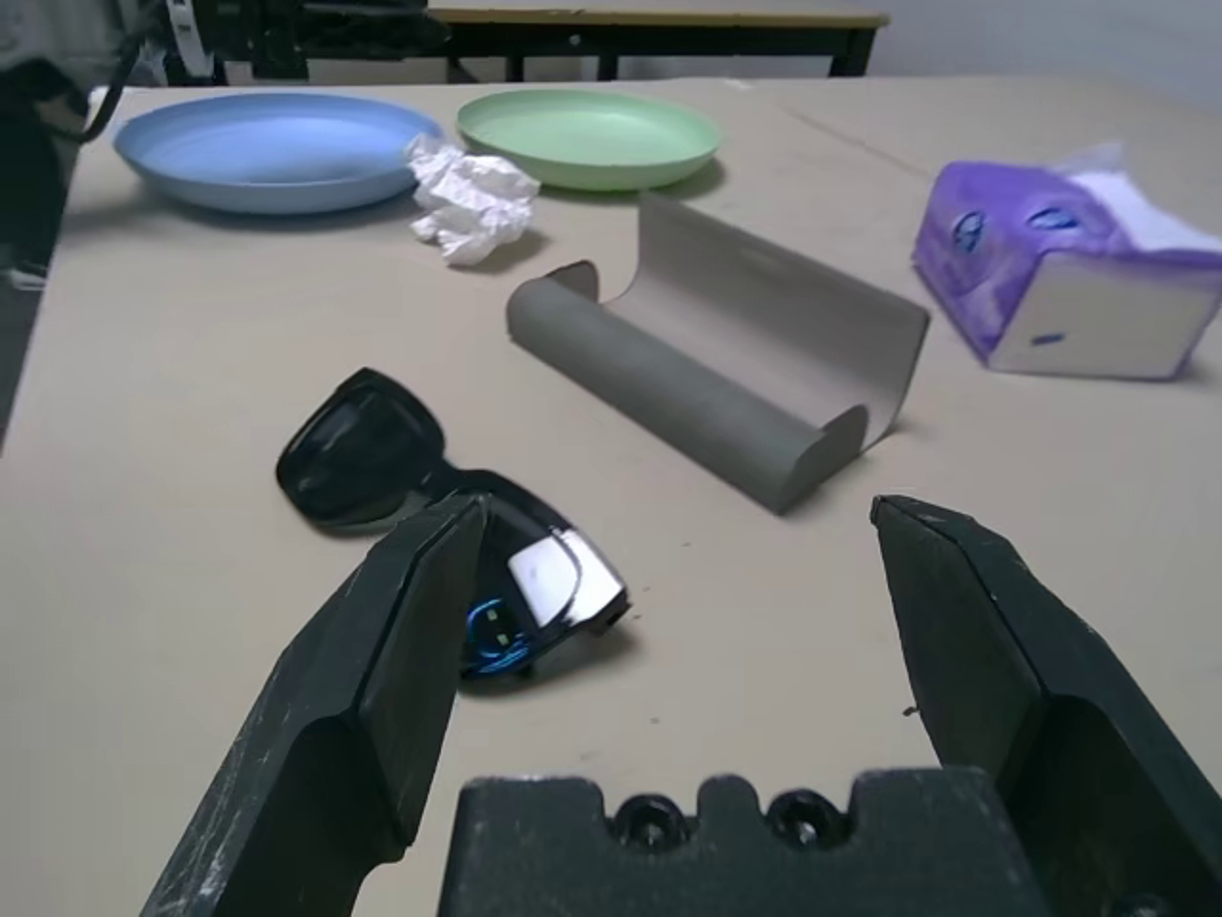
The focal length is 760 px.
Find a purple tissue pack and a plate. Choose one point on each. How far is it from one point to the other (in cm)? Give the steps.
Purple tissue pack: at (1062, 276), depth ≈ 32.5 cm
Plate: at (579, 138), depth ≈ 56.9 cm
Offset across the image ≈ 27.1 cm
Depth offset = 56.9 - 32.5 = 24.4 cm
Total distance = √(offset across the image² + depth offset²) = √(27.1² + 24.4²) = 36.5 cm
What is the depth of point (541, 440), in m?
0.278
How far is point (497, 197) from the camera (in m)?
0.397
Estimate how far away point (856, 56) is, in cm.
131.9
